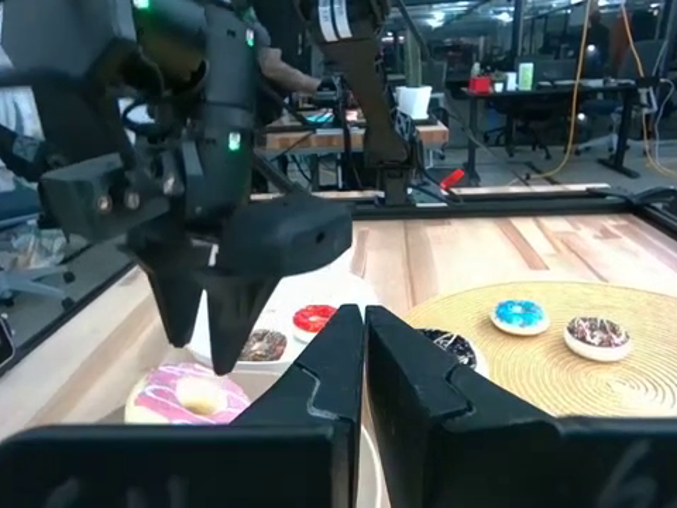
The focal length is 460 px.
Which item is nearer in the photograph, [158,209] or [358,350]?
[358,350]

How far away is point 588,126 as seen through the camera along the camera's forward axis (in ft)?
13.897

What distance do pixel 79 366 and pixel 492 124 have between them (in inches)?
169.73

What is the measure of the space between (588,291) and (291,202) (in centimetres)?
39.7

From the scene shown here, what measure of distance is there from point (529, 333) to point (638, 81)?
4.514m

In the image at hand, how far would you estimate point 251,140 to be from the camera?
0.267m

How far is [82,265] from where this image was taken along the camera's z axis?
269.1 centimetres

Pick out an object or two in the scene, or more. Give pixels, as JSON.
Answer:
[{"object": "dark donut", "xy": [450, 343]}]

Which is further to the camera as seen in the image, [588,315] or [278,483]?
[588,315]

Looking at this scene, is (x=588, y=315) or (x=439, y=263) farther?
(x=439, y=263)

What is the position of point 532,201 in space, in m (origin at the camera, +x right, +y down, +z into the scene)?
(0.324, -0.089, 0.772)

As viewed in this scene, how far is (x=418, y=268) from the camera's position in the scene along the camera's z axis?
0.574 metres

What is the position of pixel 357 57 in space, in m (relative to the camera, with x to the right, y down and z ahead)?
(0.021, -0.221, 0.514)

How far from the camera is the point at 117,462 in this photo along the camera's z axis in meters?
0.033

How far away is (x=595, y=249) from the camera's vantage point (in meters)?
0.602

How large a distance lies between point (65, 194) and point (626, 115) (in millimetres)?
4861

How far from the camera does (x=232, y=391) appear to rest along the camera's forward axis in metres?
0.313

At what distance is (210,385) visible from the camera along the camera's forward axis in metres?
0.309
